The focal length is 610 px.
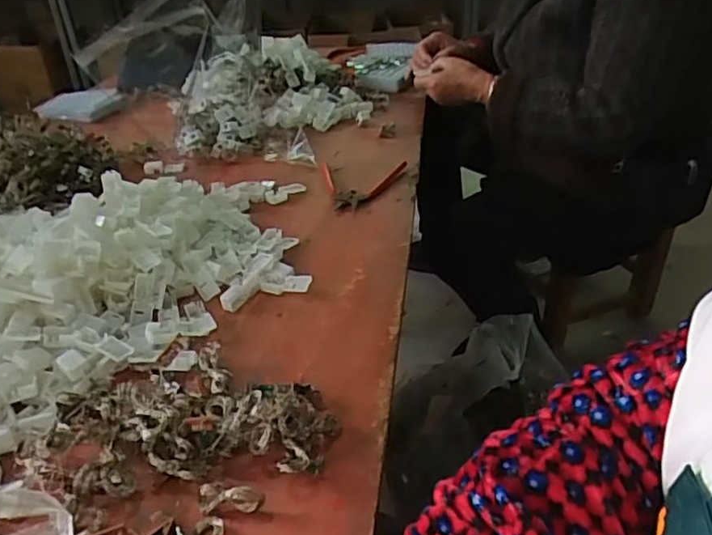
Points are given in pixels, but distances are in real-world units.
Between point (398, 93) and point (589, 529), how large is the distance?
0.951 m

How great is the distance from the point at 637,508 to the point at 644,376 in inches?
2.72

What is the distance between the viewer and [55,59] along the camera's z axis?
255.6cm

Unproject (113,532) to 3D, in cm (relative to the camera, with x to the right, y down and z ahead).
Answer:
(-15.5, 16.9, 38.7)

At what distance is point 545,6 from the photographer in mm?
973

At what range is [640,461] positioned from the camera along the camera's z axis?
1.057 ft

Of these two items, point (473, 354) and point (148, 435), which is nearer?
point (148, 435)

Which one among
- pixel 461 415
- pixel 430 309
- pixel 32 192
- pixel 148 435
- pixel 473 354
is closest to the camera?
pixel 148 435

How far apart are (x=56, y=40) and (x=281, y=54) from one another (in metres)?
1.815

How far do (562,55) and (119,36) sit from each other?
0.652 meters

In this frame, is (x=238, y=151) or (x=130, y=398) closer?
(x=130, y=398)

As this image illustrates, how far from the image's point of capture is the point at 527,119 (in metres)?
0.952

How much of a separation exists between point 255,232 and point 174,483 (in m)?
0.333

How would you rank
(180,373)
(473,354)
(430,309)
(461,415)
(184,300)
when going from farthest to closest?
(430,309) > (473,354) > (461,415) > (184,300) > (180,373)

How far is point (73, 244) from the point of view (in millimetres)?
580

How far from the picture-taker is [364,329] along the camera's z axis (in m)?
0.561

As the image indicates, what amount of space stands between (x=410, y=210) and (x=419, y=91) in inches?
15.72

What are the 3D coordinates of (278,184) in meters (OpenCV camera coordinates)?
(-0.102, -0.108, 0.800)

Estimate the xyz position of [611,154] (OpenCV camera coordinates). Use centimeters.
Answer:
(40.1, -17.6, 95.2)

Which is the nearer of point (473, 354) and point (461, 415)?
point (461, 415)

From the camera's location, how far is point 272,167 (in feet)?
2.818

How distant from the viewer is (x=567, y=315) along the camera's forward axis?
4.342ft

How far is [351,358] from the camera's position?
52.6 cm
